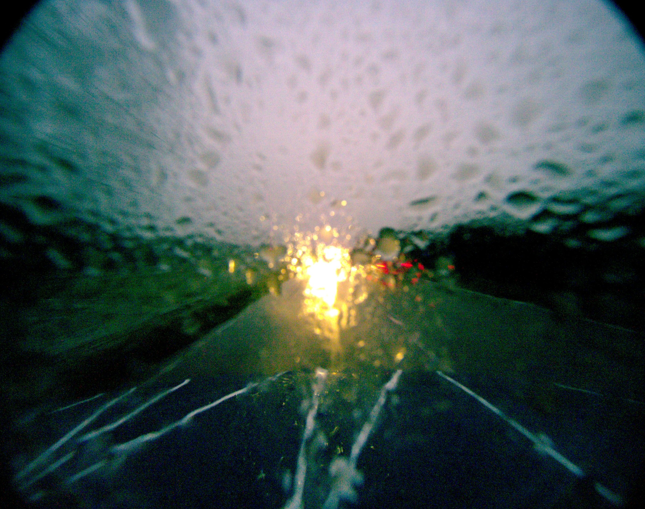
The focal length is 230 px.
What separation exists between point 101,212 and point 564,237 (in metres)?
17.5

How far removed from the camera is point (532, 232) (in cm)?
1272

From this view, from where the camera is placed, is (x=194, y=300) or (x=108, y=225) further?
(x=194, y=300)

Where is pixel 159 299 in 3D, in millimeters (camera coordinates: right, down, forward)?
(-19563, 5043, 26980)

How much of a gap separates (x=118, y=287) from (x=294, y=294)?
46019 millimetres

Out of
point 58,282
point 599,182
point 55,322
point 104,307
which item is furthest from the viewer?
point 104,307

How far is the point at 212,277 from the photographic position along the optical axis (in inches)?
2149

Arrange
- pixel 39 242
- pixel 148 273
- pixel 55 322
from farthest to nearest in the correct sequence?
pixel 148 273 > pixel 55 322 > pixel 39 242

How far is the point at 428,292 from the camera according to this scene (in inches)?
372

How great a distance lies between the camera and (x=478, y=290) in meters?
9.32

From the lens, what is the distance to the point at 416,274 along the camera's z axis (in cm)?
996

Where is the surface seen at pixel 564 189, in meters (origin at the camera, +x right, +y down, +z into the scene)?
(13.90, -3.93, 13.08)

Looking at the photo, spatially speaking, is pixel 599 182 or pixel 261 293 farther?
pixel 599 182

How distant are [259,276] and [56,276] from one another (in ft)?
162

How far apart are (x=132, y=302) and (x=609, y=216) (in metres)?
38.1

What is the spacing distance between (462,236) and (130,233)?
2068cm

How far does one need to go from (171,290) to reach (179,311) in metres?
18.0

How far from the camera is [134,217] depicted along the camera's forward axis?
27.4 feet

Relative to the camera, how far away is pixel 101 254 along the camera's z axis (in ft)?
23.2

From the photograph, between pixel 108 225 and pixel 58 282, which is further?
pixel 108 225

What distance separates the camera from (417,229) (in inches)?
1085

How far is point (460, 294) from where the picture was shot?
893 cm

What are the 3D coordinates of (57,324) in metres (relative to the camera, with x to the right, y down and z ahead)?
(-21.04, 5.34, 17.92)
